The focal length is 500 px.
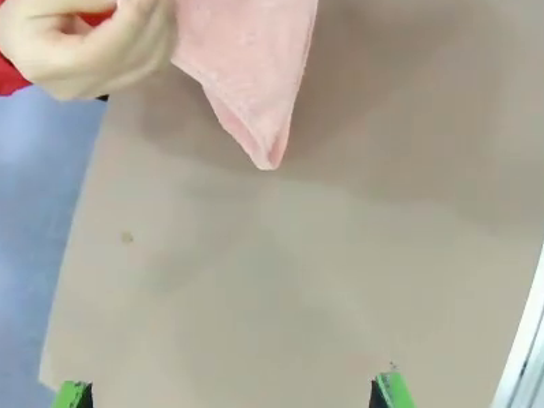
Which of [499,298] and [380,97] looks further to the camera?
[380,97]

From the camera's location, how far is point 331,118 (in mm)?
587

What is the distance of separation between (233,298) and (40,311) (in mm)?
1499

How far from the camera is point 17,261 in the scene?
1848 mm

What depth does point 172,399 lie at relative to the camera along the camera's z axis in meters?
0.60

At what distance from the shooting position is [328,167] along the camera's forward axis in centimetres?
58.1

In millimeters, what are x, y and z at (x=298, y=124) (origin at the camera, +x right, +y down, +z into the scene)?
(33, -97, 599)

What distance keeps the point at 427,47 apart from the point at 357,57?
87 millimetres

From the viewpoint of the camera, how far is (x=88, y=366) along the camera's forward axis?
65.0cm

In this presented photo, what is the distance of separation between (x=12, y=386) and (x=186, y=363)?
64.43 inches

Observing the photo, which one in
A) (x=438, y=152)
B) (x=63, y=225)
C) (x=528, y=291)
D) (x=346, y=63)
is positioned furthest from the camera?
(x=63, y=225)

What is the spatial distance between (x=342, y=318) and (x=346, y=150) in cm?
19.4

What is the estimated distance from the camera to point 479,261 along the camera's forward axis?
0.51 m

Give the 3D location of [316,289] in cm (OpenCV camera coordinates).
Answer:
(5.2, 9.9, 56.6)

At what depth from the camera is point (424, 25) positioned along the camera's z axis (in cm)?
56.6

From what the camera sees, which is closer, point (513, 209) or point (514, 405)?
point (513, 209)

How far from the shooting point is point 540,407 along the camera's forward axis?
58.4cm

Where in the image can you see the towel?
(250, 25)
